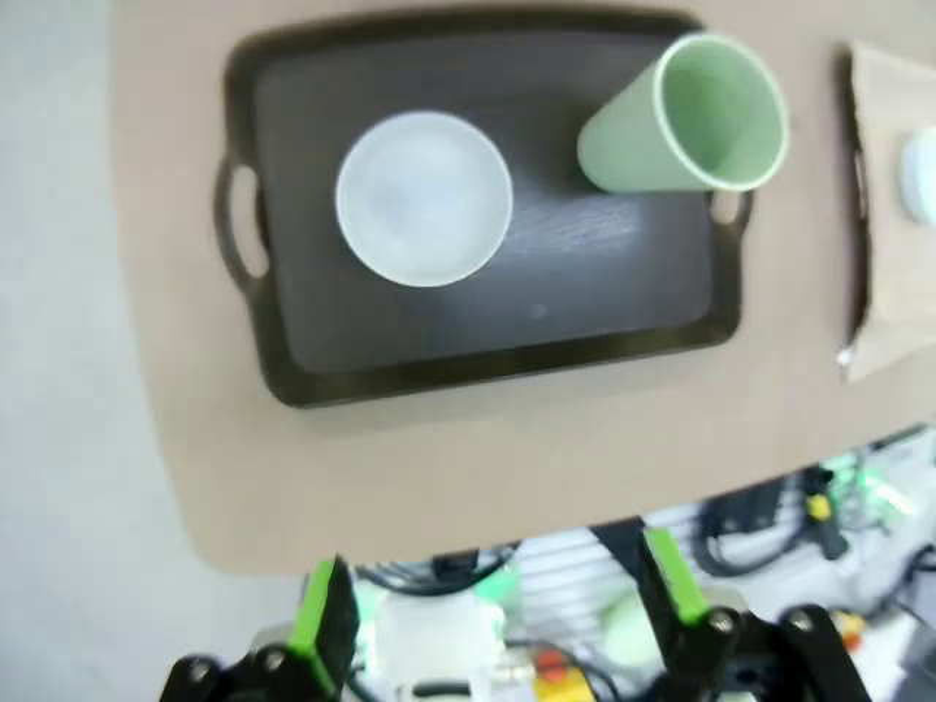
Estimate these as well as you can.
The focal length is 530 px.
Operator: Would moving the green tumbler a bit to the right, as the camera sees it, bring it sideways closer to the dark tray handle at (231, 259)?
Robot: No
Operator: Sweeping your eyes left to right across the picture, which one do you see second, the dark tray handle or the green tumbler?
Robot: The green tumbler
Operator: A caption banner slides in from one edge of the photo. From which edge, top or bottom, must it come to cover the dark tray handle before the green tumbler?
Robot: Bottom
